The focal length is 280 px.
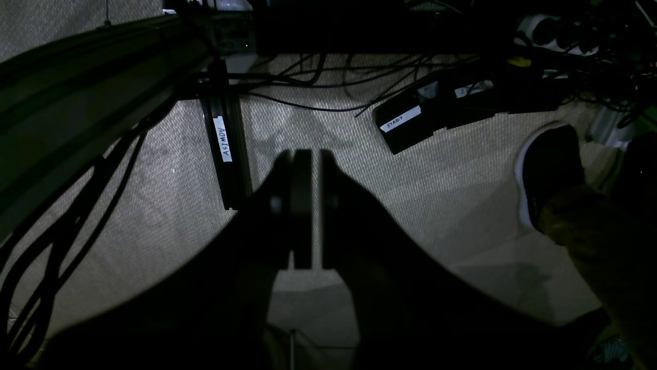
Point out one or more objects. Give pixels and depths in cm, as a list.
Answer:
- dark shoe (549,170): 40.1 cm

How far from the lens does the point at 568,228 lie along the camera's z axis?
1.248ft

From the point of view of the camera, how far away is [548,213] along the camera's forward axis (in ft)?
1.322
